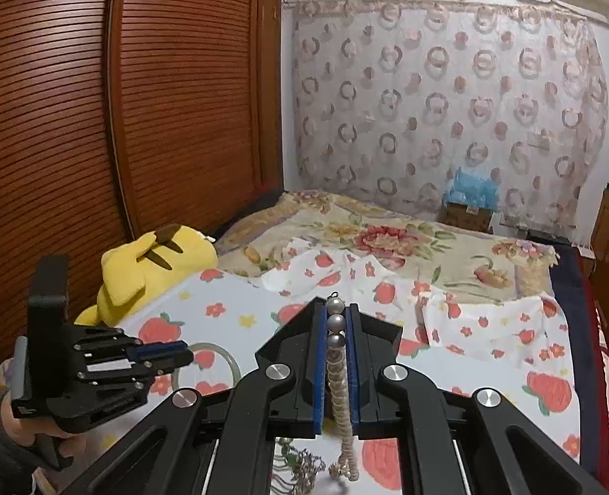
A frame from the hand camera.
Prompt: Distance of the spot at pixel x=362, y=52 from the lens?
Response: Around 178 centimeters.

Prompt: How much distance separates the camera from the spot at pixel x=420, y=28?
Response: Roughly 149 centimeters.

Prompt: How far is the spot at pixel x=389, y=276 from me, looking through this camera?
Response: Depth: 98 centimeters.

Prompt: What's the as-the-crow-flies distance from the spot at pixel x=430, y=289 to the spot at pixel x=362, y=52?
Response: Roughly 176 centimeters in a straight line.

